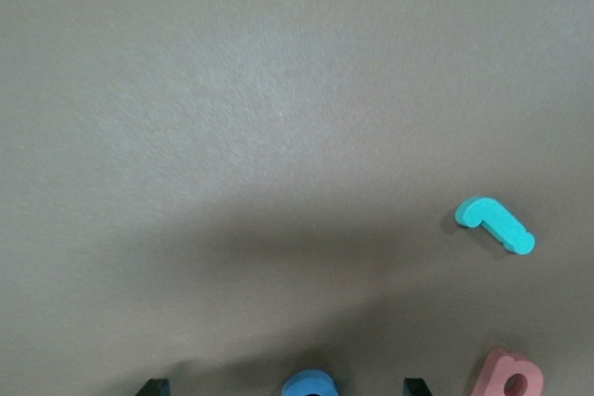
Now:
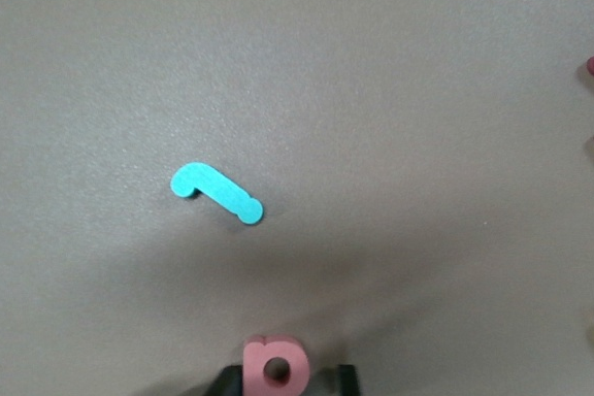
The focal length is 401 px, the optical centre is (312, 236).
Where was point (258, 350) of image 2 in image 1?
[508, 364]
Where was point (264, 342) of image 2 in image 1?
[515, 359]
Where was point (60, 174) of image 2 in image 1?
[362, 195]
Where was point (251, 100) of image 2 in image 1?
[532, 143]
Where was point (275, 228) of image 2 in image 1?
[532, 259]
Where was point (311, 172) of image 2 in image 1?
[571, 212]
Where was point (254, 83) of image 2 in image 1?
[537, 127]
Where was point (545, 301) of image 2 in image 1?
out of view
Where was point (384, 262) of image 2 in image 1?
out of view
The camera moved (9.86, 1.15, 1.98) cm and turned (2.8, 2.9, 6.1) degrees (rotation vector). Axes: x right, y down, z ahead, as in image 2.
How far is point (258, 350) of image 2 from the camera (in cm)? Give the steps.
Match in image 1: (508, 364)
Lens distortion: small
Without the rotation = (508, 364) rotated by (-2.8, -2.9, -6.1) degrees = (500, 362)
Parallax in x = 500 - 258 = 242 px
Pixels from centre = 500 - 312 = 188 px
Depth = (focal length * move right - pixels from centre * move ahead) / parallax = (401 * 9.86 - 188 * 1.98) / 242 = (3953.86 - 372.24) / 242 = 3581.62 / 242 = 14.8 cm
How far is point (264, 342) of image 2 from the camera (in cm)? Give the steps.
Match in image 1: (515, 359)
Lens distortion: small
Without the rotation = (515, 359) rotated by (-2.8, -2.9, -6.1) degrees = (506, 356)
Parallax in x = 506 - 264 = 242 px
Pixels from centre = 506 - 312 = 194 px
Depth = (focal length * move right - pixels from centre * move ahead) / parallax = (401 * 9.86 - 194 * 1.98) / 242 = (3953.86 - 384.12) / 242 = 3569.74 / 242 = 14.8 cm
